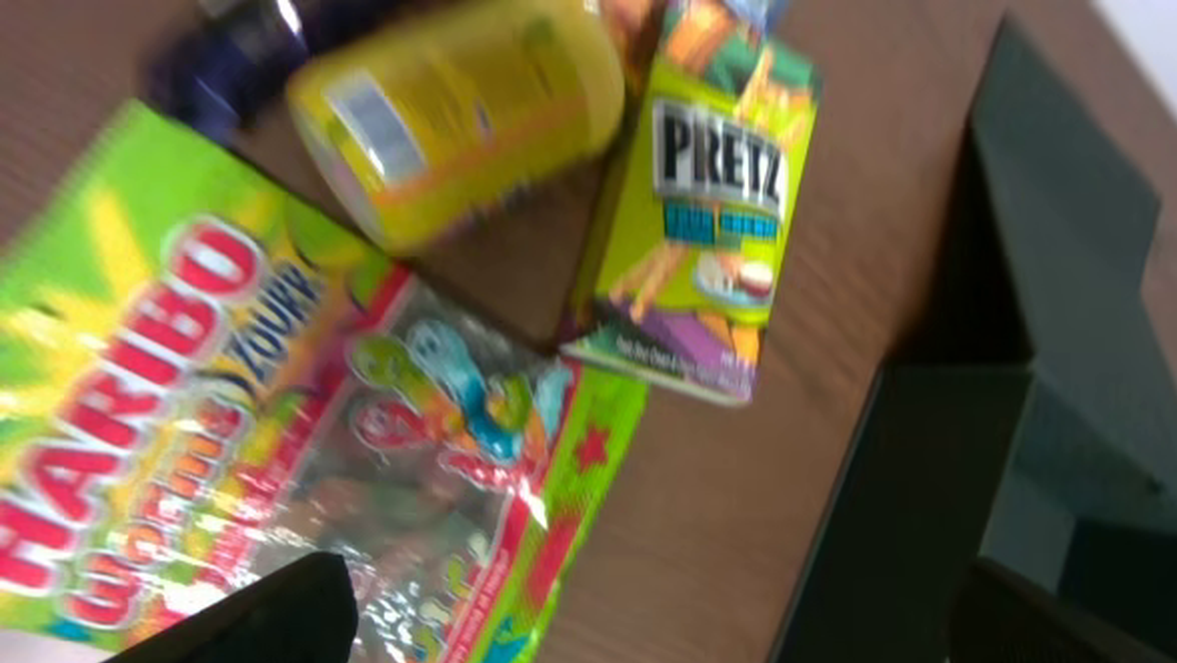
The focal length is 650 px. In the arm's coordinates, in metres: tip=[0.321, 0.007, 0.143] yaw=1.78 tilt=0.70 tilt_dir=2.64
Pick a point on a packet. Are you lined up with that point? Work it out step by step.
Packet: at (687, 247)
Going straight down, the gripper lands at: (445, 482)
Error right in the picture ~ 0.082 m
Error up in the picture ~ 0.085 m
Picture right, in the arm's axes = (cos(yaw), sin(yaw)) = (cos(1.78), sin(1.78)) = (-0.208, 0.978)
Picture up, in the arm's axes = (-sin(yaw), cos(yaw)) = (-0.978, -0.208)
Move = error right * picture right + error up * picture up = 0.082 * (-0.208, 0.978) + 0.085 * (-0.978, -0.208) = (-0.100, 0.063) m
Goal = tip + move = (0.321, 0.007) + (-0.100, 0.063) = (0.221, 0.070) m
Length of the move = sqrt((-0.100)**2 + 0.063**2) = 0.118 m
Lined up (within 0.02 m)? 0.118 >= 0.02, so no
